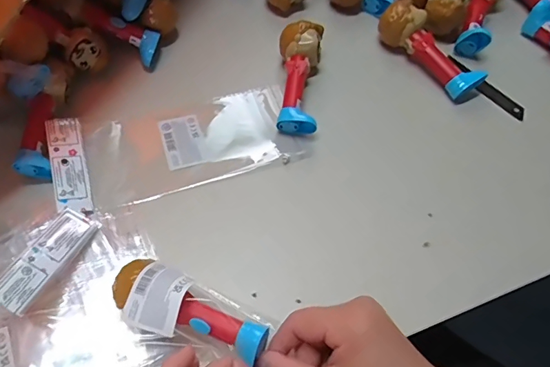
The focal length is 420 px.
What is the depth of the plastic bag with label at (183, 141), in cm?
41.5
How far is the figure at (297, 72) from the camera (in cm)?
42.6
